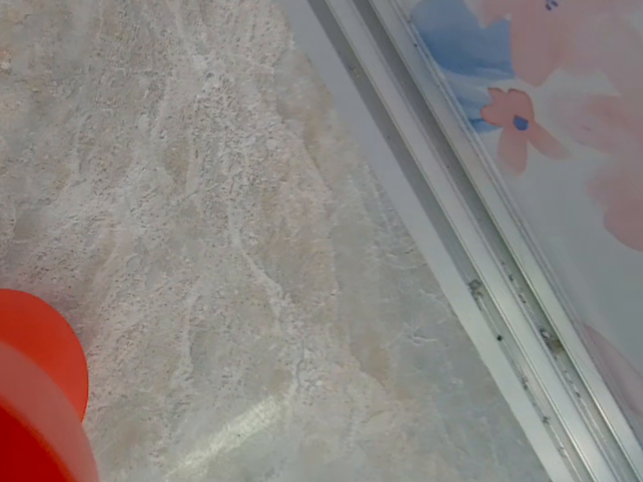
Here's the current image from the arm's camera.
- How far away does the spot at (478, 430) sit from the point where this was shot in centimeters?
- approximately 32 centimeters
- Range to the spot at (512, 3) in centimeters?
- approximately 31 centimeters
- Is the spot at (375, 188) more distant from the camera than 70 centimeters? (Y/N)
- N
